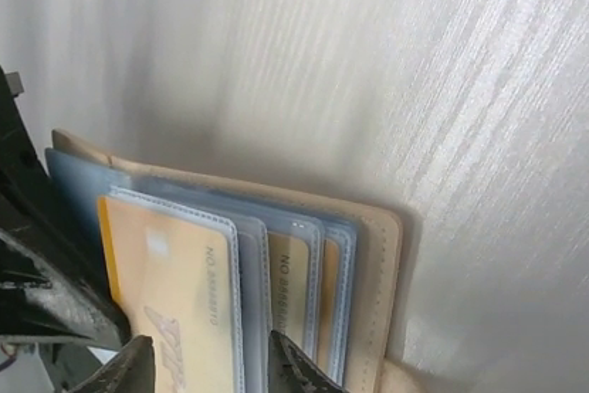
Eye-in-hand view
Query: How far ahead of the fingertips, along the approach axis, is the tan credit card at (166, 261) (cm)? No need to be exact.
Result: 3 cm.
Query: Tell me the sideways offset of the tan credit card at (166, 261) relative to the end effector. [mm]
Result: Left: 13 mm.
